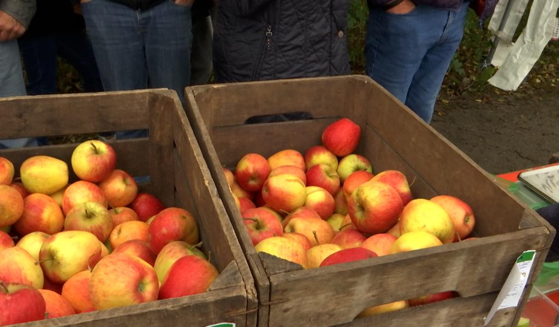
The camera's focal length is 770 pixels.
width across the red apple seen at 122,282 (cm): 8.2
3D distance between the red apple seen at 122,282 and the paper label seen at 513,284 (cm): 48.2
